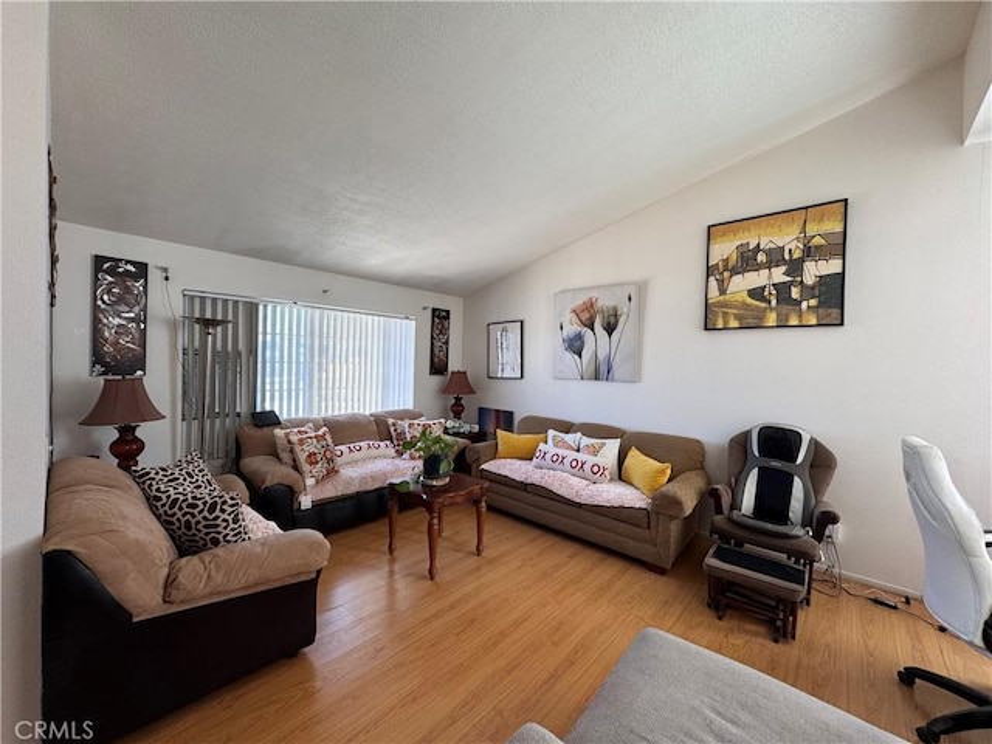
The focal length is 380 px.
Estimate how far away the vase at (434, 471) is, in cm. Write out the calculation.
Edges: (436, 453), (436, 485)
Real span ≈ 23.3 cm
Span in pixels = 485 - 453 = 32 px
Depth = focal length × real span / span in pixels = 380 × 23.3 / 32 = 276.7 cm
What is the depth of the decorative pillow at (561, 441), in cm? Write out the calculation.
Edges: (545, 438), (579, 442)
Real span ≈ 32.0 cm
Span in pixels = √((579 - 545)² + (442 - 438)²) = 34 px
Depth = focal length × real span / span in pixels = 380 × 32.0 / 34 = 357.6 cm
